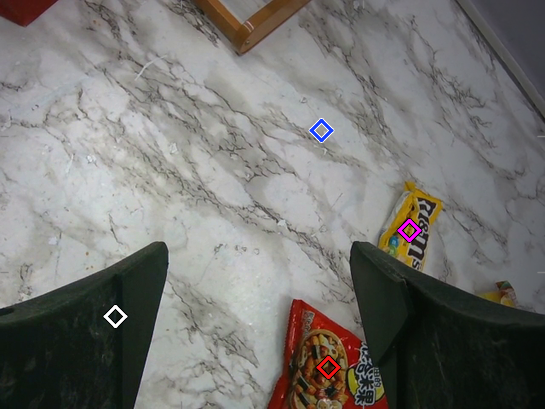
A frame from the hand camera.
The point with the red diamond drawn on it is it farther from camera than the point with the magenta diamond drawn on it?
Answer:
no
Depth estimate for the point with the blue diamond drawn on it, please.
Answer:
13.9 in
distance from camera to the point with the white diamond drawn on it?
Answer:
3.8 in
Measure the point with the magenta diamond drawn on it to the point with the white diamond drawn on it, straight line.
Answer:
11.9 in
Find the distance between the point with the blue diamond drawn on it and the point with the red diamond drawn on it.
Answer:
8.9 in
